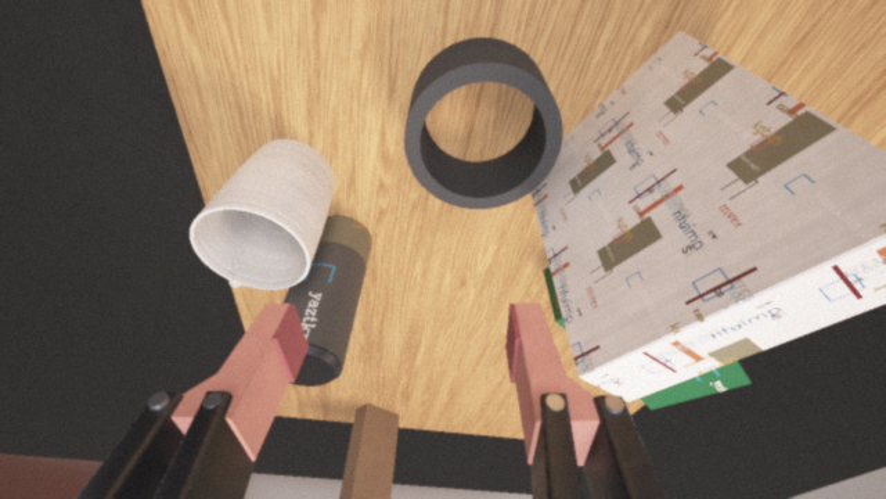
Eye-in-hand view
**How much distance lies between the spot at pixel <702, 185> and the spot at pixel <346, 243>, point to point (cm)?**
23.7 cm.

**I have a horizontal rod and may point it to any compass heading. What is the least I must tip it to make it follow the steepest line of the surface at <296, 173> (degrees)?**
87°.

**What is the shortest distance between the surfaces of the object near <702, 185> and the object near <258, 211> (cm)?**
14.7 cm.

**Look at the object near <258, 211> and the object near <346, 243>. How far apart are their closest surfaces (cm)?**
0.7 cm.

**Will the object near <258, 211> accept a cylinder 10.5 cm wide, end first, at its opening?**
Nope.

